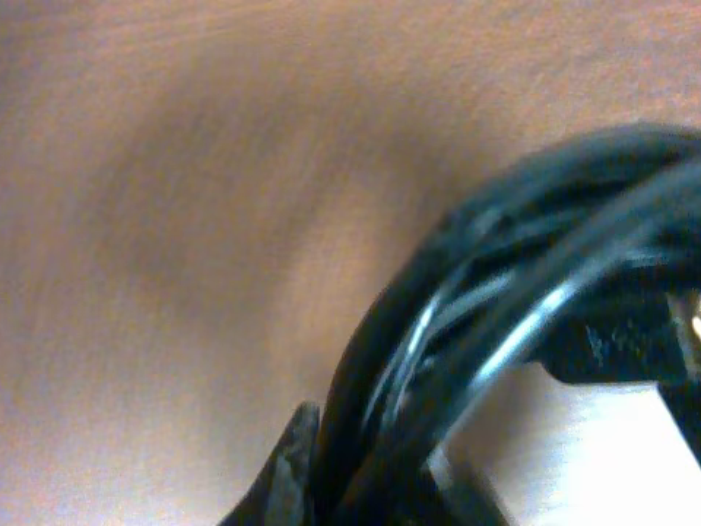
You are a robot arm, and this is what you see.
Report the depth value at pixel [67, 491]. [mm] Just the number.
136
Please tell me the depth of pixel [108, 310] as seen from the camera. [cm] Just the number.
13.8
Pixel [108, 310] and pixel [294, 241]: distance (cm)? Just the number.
5.7
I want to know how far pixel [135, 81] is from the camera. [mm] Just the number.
141
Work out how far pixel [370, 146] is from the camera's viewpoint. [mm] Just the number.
136
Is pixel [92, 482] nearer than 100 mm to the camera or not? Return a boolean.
false
